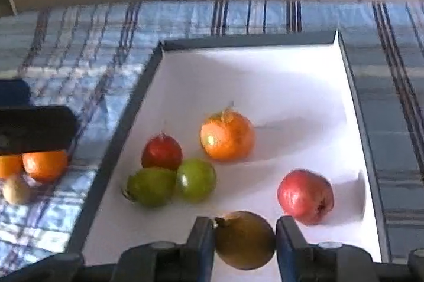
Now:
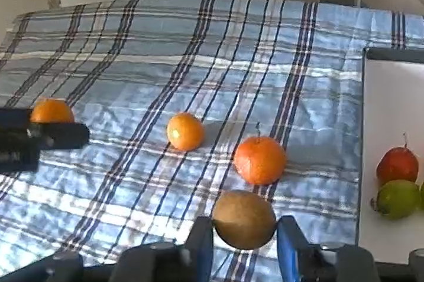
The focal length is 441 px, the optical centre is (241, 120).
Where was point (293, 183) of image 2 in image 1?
[75, 178]
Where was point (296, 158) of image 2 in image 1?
[82, 154]
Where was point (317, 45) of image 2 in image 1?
[136, 44]
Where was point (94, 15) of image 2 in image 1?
out of view
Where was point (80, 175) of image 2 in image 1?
out of view
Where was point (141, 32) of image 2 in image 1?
out of view
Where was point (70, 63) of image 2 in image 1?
out of view
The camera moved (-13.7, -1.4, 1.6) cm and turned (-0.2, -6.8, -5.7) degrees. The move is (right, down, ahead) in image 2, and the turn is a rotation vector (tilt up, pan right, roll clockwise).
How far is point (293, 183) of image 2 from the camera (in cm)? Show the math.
In image 1: (75, 178)
Lens distortion: too large to triangulate
Depth ≈ 33.1 cm
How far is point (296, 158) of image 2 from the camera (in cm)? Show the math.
In image 1: (82, 154)
Lens distortion: too large to triangulate
Depth ≈ 35.3 cm
